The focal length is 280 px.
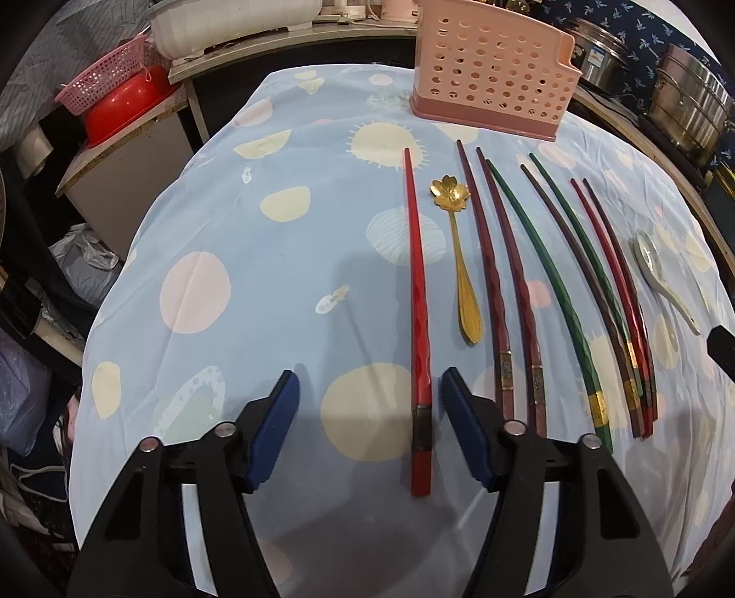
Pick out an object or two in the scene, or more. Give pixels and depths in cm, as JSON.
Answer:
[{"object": "green chopstick", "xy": [560, 290], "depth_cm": 14.7}, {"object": "pink holder", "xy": [494, 78], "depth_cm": 20.3}]

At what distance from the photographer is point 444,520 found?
0.091 metres

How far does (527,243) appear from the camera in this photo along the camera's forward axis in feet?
0.551

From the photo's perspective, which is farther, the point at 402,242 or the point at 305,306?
the point at 402,242

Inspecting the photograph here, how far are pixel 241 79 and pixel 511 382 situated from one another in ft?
2.213

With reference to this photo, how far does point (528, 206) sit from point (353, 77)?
279 mm

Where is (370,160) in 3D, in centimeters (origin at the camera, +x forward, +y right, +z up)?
(20.0, 0.2, 10.7)

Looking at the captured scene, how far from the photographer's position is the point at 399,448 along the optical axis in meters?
0.108

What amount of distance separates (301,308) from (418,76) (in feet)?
0.871

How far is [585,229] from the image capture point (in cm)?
17.9

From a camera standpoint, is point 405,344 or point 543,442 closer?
point 543,442

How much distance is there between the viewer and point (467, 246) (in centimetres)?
16.4

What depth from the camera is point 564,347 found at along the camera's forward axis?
0.434 feet

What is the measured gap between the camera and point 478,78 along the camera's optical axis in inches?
8.09

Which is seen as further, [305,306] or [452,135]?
[452,135]

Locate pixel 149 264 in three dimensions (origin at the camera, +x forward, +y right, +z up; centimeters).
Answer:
(15.0, -14.9, 2.3)

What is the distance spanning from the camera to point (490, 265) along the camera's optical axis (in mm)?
154

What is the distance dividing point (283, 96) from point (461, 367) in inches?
12.99
